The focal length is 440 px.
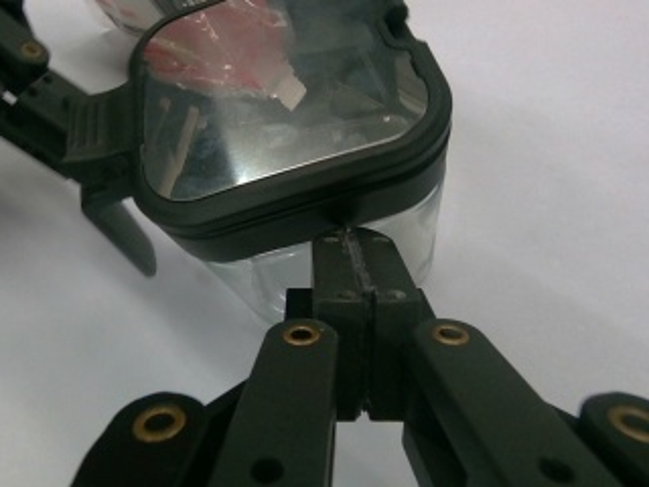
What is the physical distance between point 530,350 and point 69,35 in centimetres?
31.4

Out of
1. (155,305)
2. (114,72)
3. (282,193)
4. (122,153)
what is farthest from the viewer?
(114,72)

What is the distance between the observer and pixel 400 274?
0.276 feet

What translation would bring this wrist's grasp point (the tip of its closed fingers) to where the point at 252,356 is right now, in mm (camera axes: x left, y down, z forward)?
(33, 36, 52)

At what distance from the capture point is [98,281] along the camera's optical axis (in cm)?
19.2

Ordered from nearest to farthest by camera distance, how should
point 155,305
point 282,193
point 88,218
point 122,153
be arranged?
point 282,193
point 122,153
point 88,218
point 155,305

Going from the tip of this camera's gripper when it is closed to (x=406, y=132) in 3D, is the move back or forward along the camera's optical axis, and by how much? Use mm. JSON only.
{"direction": "back", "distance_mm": 23}

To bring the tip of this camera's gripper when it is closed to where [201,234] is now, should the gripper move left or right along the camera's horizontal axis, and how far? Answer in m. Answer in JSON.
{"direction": "left", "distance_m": 0.033}

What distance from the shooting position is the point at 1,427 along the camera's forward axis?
171 millimetres

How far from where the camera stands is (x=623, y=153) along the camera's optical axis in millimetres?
174

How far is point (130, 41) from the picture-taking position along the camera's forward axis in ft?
0.859

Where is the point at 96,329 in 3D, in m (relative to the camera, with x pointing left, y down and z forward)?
(0.096, 0.036, 0.182)

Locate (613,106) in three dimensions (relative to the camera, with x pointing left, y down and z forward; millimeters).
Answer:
(-120, -57, 184)

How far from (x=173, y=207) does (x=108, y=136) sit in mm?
50

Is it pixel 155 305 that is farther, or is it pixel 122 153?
pixel 155 305

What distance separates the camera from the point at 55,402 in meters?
0.171

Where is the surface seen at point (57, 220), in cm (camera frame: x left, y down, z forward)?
(13.1, -1.1, 21.2)

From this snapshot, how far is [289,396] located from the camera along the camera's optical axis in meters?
0.058

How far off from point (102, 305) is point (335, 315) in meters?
0.147

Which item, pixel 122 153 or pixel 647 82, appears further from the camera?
pixel 647 82

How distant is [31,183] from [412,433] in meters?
0.237

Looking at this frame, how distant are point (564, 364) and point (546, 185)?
2.71 inches

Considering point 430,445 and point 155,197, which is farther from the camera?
point 155,197

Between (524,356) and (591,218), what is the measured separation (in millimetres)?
59

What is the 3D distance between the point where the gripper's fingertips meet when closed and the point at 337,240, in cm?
1.8

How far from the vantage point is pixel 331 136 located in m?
0.092

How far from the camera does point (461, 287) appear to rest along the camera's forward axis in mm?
163
